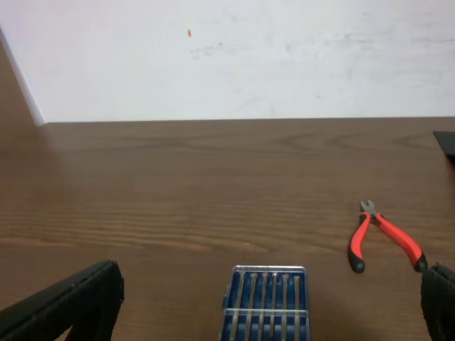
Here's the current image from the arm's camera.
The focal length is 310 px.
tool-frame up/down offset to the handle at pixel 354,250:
down: 132 millimeters
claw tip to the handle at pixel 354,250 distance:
228 millimeters
